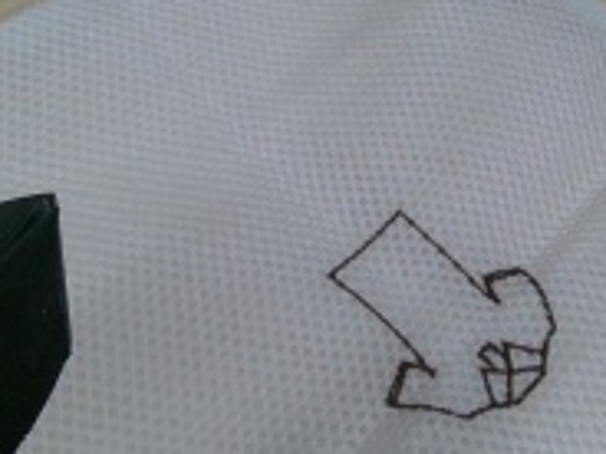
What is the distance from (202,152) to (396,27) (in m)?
0.095

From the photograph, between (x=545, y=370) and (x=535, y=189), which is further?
(x=535, y=189)

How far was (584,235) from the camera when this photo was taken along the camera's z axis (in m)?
0.232

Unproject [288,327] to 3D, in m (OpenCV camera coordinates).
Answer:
(-0.004, 0.030, 0.211)

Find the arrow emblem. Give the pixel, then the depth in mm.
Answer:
(449,320), 214 mm

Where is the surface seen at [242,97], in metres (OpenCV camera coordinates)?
(-0.022, -0.046, 0.255)

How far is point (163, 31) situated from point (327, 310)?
0.127m

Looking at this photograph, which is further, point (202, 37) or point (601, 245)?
point (202, 37)

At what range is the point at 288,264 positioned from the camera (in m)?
0.222

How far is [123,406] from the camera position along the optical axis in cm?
19.7

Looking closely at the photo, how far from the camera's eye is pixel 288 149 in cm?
24.5

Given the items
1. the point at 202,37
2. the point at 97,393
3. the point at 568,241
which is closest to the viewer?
the point at 97,393

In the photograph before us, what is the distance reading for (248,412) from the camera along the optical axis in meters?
0.198

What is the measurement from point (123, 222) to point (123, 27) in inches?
3.35

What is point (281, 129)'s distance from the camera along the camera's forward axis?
0.249 metres

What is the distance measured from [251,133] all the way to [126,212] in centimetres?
5.1

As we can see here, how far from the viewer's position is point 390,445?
0.638ft

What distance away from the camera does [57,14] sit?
269 mm
